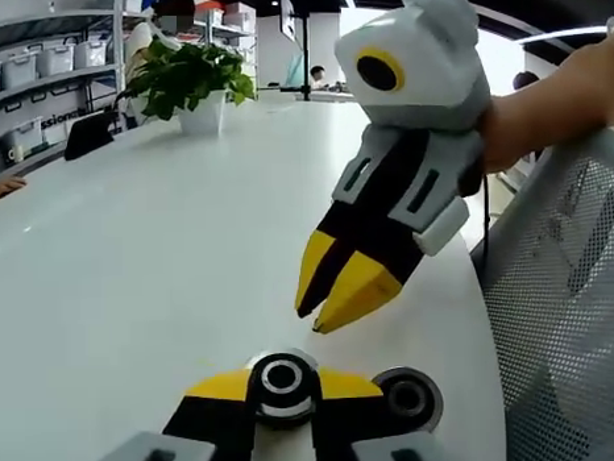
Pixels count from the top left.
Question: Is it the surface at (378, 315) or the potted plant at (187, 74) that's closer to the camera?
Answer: the surface at (378, 315)

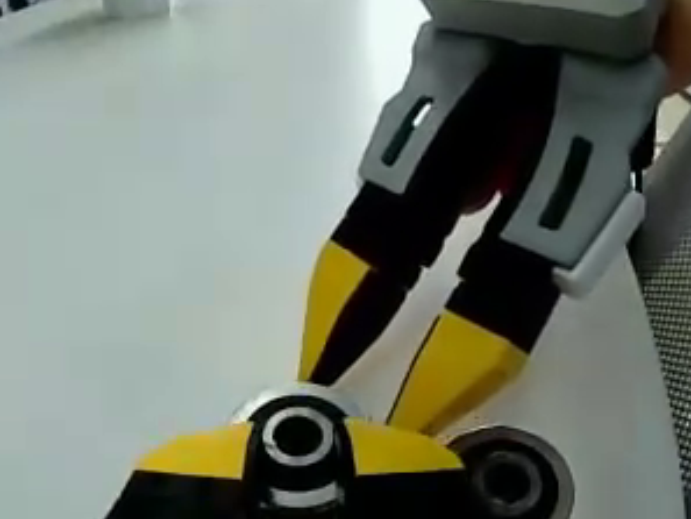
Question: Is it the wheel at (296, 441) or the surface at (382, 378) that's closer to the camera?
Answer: the wheel at (296, 441)

